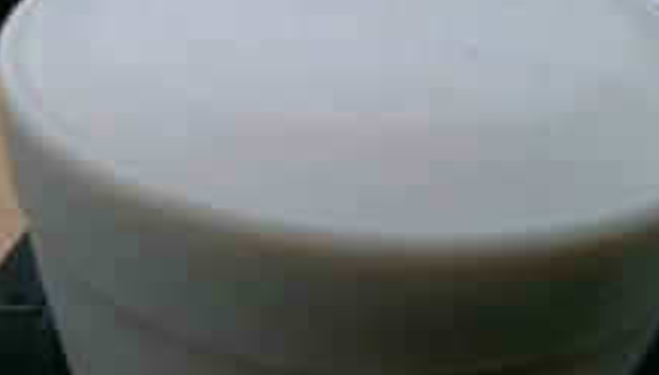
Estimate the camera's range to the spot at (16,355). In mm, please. 68 millimetres
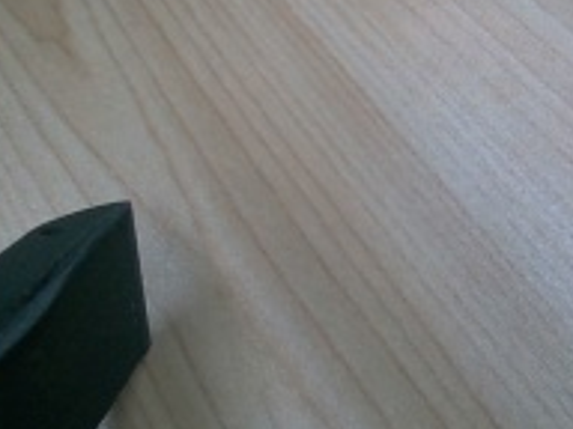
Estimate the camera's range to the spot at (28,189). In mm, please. 33 millimetres
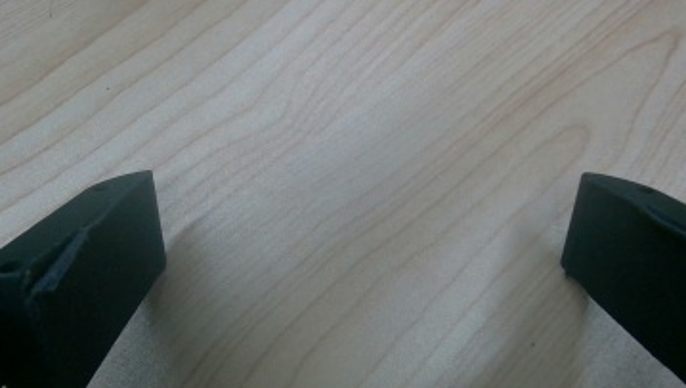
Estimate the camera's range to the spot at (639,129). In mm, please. 122 millimetres
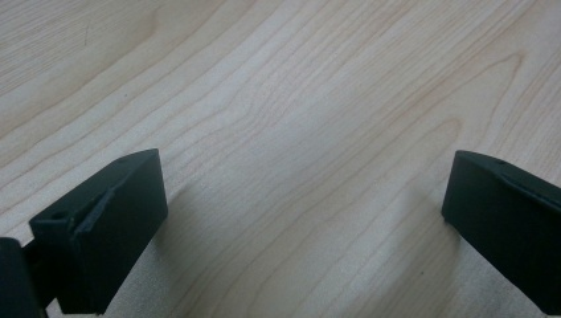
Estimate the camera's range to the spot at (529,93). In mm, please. 124 millimetres
